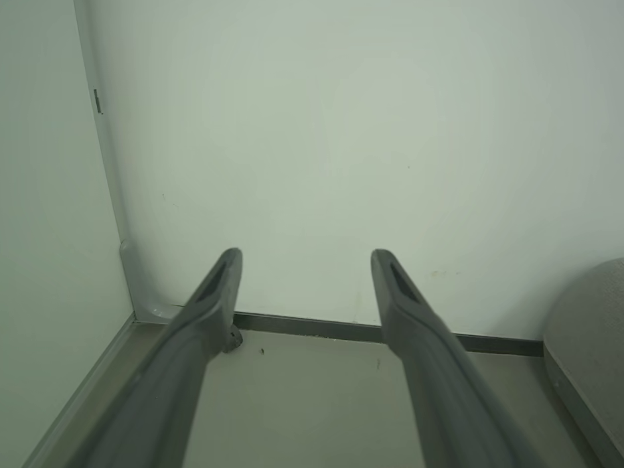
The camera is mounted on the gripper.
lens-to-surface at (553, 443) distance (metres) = 0.569
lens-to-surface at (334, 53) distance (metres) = 0.496
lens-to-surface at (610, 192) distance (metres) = 0.563
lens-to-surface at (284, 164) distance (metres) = 0.578
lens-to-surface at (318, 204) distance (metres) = 0.609
